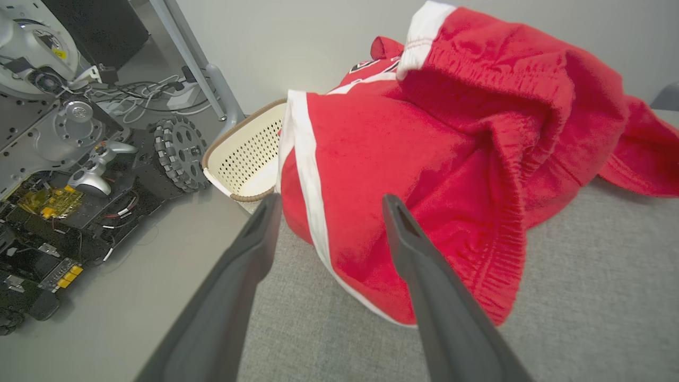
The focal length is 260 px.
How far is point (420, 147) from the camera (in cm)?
14.5
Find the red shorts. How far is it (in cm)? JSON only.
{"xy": [397, 158], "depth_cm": 14.4}
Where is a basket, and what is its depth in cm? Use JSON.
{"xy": [239, 158], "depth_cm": 68.5}
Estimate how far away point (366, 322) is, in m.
0.151
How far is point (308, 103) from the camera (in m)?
0.179
